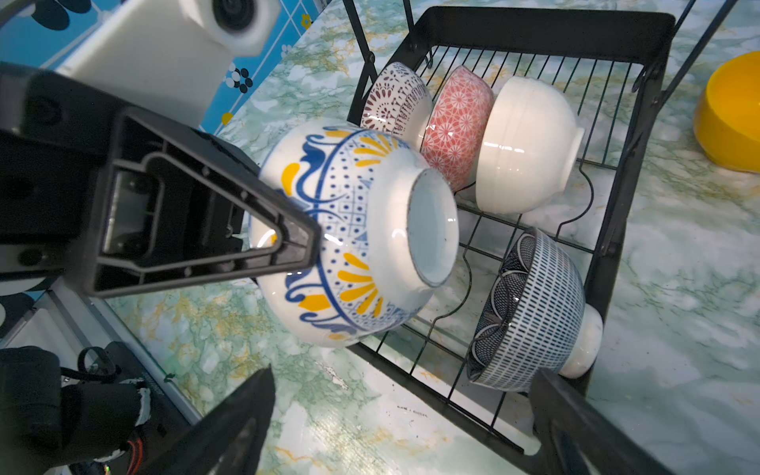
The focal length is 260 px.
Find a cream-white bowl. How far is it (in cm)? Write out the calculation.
Pixel: (534, 132)
Endpoints: (483, 136), (572, 166)
Span in pixels = sqrt((572 - 483)^2 + (166 - 136)^2) = 94 px
Actual span: about 7.4 cm
Distance from the camera = focal length * actual span / span in pixels = 260 * 7.4 / 94 = 20.5 cm
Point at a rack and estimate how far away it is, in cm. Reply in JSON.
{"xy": [600, 53], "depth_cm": 31.9}
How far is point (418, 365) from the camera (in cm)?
25.0
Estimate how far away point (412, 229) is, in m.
0.12
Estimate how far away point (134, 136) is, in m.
0.10
